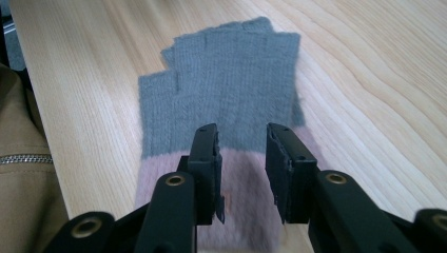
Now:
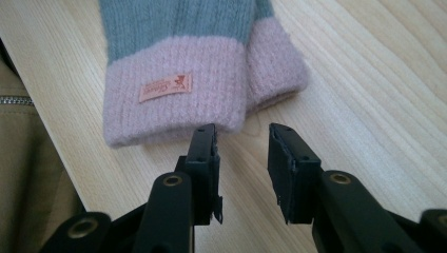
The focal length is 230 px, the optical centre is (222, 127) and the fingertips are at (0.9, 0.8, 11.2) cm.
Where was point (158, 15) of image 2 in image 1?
[198, 118]
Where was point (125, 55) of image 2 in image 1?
[161, 152]
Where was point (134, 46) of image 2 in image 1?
[170, 144]
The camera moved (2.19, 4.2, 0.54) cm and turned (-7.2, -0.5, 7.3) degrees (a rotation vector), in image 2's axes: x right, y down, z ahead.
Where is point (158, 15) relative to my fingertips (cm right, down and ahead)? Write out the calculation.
In image 1: (198, 118)
Lens distortion: small
With the camera's turn undone = (198, 118) rotated by (7.2, 0.5, -7.3) degrees = (197, 92)
Parallax in y = 92 - 15 = 77 px
Pixels from centre = 92 - 127 = -35 px
Depth = (focal length · move down - pixels from centre · move ahead) / parallax = (230 · 4.2 - (-35) · 0.54) / 77 = (966 - (-18.9)) / 77 = 984.9 / 77 = 12.8 cm
Right of the camera = (x - centre x) · depth / focal length = (158 - 222) · 12.8 / 230 = -3.6 cm
Down from the camera = (y - centre y) · depth / focal length = (15 - 127) · 12.8 / 230 = -6.2 cm
Offset = (right, down, depth) - fingertips = (-3.6, -6.2, 12.8) - (0.9, 0.8, 11.2) = (-4.5, -7.0, 1.6) cm
Between the fingers? no
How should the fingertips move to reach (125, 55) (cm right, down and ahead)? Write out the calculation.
In image 1: (161, 152)
Lens distortion: small
With the camera's turn undone = (161, 152) rotated by (7.2, 0.5, -7.3) degrees = (165, 130)
Parallax in y = 130 - 55 = 75 px
Pixels from centre = 130 - 127 = 3 px
Depth = (focal length · move down - pixels from centre · move ahead) / parallax = (230 · 4.2 - 3 · 0.54) / 75 = (966 - 1.62) / 75 = 964.38 / 75 = 12.9 cm
Right of the camera = (x - centre x) · depth / focal length = (125 - 222) · 12.9 / 230 = -5.4 cm
Down from the camera = (y - centre y) · depth / focal length = (55 - 127) · 12.9 / 230 = -4.0 cm
Offset = (right, down, depth) - fingertips = (-5.4, -4.0, 12.9) - (0.9, 0.8, 11.2) = (-6.3, -4.8, 1.7) cm
Between the fingers? no
